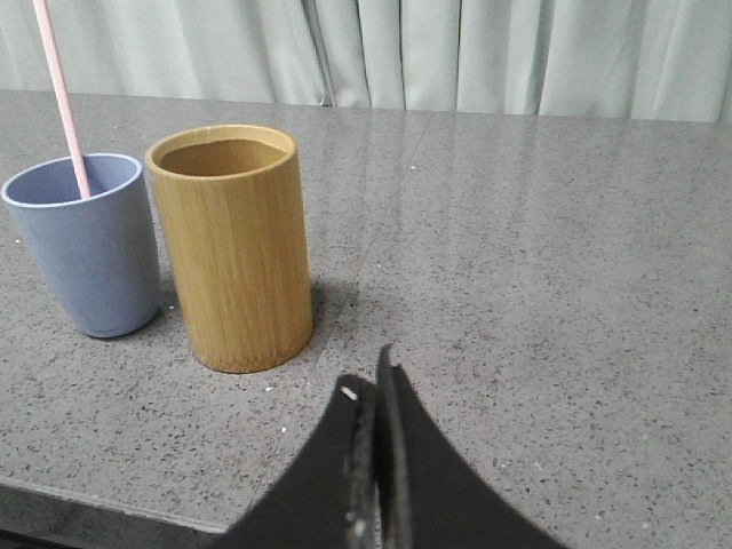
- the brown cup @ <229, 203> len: 0.151m
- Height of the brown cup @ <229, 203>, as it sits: 0.128m
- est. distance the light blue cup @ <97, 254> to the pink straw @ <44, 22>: 0.156m
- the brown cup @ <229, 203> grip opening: 0.077m
